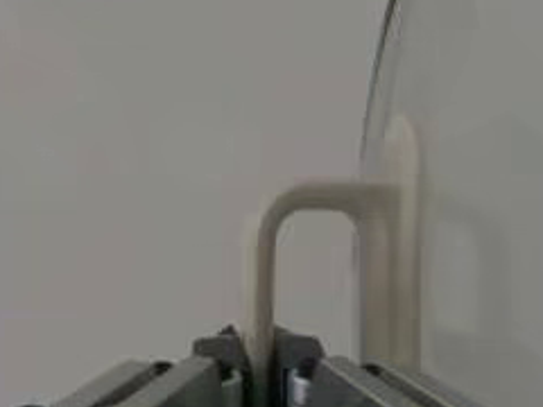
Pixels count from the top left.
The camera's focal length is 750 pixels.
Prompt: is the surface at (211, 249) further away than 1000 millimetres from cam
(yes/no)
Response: no

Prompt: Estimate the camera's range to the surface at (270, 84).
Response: I'd say 550 millimetres.

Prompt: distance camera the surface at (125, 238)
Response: Roughly 557 millimetres.

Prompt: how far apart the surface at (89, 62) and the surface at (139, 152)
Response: It comes to 78 millimetres.

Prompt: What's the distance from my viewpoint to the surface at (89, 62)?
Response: Looks like 551 millimetres.

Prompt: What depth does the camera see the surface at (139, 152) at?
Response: About 554 millimetres.

